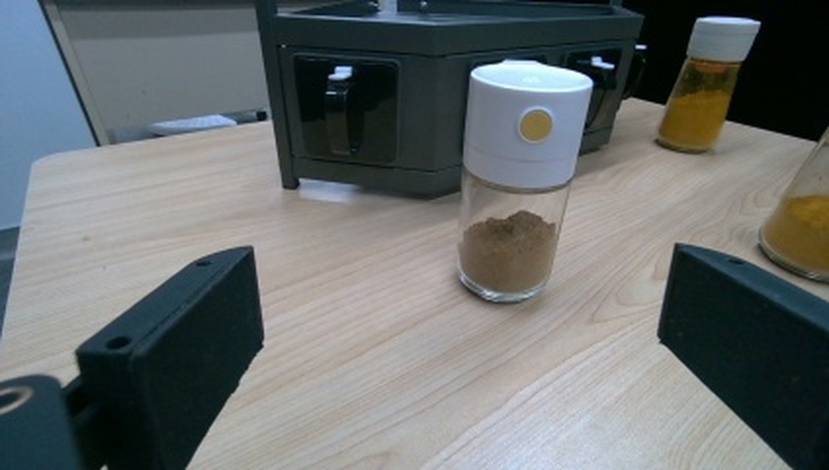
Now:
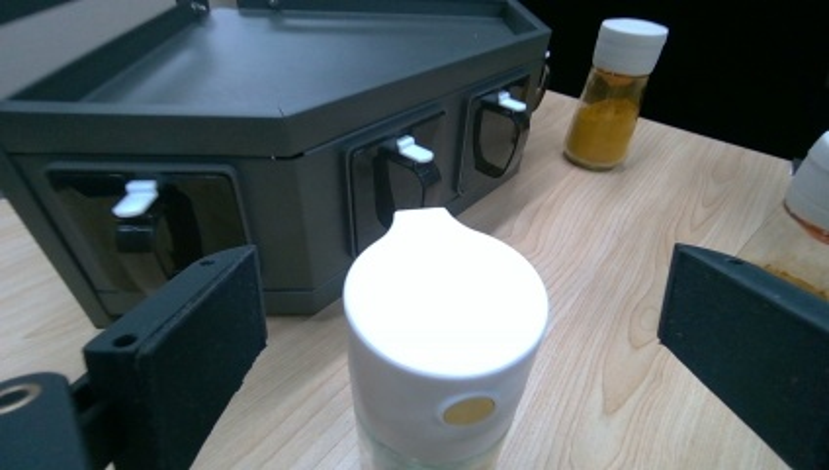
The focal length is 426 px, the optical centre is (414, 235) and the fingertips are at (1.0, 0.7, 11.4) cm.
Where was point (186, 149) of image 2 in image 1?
[373, 46]
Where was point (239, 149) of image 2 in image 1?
[403, 48]
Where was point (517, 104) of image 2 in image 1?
[606, 65]
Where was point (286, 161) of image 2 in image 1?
[431, 59]
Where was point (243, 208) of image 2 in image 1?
[399, 93]
